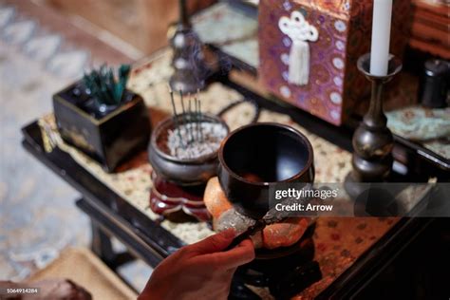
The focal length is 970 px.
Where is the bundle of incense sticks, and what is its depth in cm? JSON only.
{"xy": [188, 119], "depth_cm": 97.9}
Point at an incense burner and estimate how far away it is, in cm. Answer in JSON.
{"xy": [180, 172], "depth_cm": 92.8}
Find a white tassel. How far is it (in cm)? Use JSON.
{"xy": [298, 46], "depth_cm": 98.0}
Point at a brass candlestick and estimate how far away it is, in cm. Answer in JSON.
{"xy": [372, 131], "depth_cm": 91.6}
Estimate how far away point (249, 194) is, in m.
0.858
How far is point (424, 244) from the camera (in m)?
1.037
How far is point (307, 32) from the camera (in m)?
0.965
